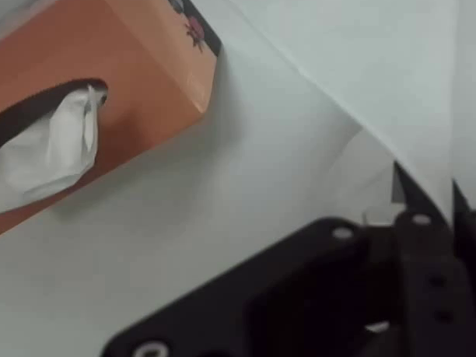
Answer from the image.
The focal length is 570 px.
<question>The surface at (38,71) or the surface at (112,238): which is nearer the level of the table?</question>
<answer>surface at (112,238)</answer>
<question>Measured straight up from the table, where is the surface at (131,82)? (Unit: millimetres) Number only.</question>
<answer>133</answer>
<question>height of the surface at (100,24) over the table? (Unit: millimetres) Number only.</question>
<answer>133</answer>
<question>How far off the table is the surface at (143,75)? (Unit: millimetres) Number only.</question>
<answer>134</answer>
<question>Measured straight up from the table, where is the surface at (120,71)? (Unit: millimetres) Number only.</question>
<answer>134</answer>
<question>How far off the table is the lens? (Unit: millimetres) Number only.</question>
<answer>477</answer>
